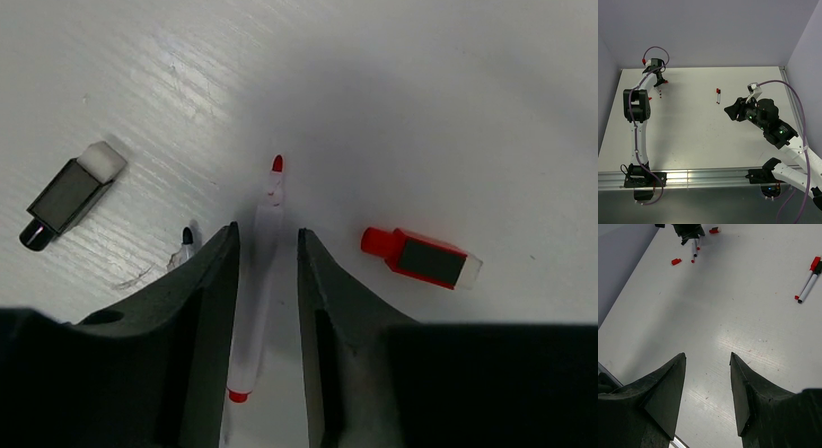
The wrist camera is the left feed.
[INFO] distance, fingertips to the red-tipped pen @ (265, 210): 1 centimeter
[INFO] sideways alignment to the red cap @ (424, 257): right 5 centimeters
